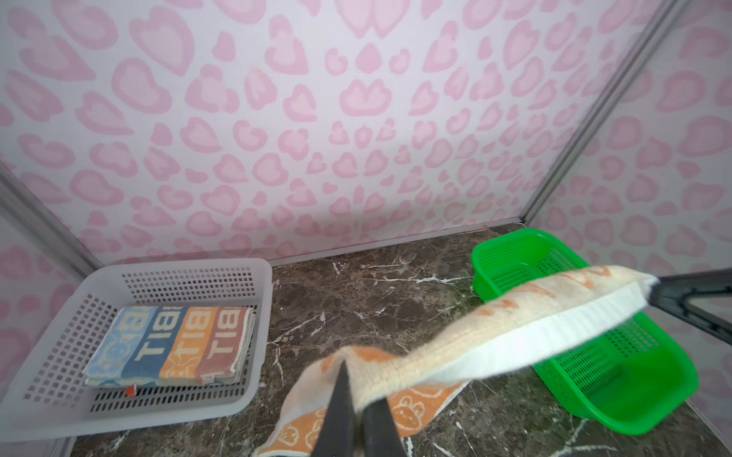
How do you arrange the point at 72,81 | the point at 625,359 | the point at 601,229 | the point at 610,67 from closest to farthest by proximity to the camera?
the point at 72,81 → the point at 625,359 → the point at 610,67 → the point at 601,229

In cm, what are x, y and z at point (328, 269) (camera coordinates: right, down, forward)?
(-7.4, 9.9, 67.0)

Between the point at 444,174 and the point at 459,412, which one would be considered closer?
the point at 459,412

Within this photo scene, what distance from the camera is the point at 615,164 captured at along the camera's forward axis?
63.4cm

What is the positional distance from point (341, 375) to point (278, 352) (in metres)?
0.505

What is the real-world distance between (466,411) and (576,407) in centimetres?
19.0

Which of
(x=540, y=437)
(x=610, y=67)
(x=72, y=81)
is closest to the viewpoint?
(x=72, y=81)

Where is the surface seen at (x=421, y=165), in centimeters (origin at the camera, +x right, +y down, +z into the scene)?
(15.7, -14.3, 62.3)

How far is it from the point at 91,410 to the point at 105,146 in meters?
0.423

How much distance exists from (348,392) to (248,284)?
0.549 metres

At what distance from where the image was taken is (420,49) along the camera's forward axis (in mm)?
455

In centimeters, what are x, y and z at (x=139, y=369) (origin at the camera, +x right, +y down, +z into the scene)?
(-37.9, 23.1, 44.8)

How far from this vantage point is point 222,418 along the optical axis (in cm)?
44.7

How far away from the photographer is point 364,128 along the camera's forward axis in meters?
0.526

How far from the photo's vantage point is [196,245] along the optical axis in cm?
60.1

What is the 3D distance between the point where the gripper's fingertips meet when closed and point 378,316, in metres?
0.519

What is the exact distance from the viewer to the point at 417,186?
66.5 centimetres

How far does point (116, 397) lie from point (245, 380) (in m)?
0.218

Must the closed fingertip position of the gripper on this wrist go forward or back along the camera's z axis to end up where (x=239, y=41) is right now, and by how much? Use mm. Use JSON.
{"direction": "forward", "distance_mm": 289}

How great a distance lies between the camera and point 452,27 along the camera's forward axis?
0.446 metres

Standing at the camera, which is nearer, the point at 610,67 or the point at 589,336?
the point at 589,336

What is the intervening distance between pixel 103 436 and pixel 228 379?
20.3cm

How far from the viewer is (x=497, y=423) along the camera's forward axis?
18.45 inches

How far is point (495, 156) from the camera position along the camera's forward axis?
2.197 ft

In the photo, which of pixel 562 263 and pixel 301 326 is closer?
pixel 301 326

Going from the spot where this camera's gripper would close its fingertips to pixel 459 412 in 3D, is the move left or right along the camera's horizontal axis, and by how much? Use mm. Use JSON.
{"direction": "right", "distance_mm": 194}

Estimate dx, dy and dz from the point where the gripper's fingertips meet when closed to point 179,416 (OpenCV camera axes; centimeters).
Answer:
(-24.6, 19.5, 26.5)
